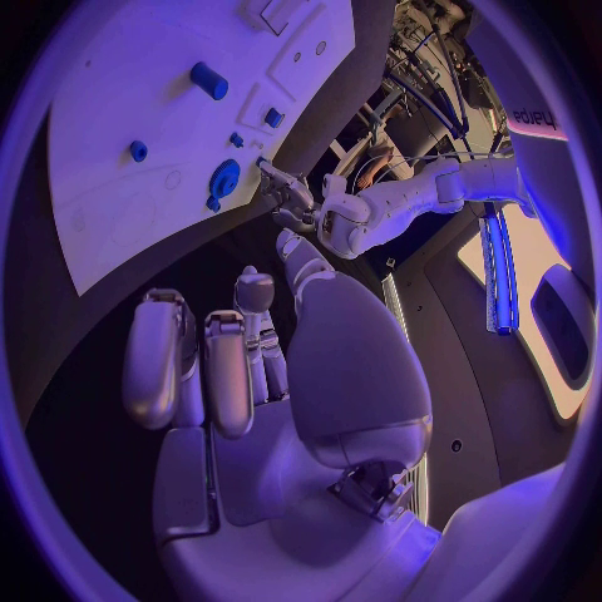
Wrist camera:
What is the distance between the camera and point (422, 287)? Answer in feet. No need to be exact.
6
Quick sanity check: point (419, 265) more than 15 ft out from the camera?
no
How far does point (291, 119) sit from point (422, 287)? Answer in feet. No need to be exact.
7
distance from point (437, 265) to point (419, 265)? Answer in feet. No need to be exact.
1
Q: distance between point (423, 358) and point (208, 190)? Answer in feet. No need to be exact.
6
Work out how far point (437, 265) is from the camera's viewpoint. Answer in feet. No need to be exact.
6
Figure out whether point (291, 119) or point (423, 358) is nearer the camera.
point (291, 119)
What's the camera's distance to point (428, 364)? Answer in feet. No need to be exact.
4
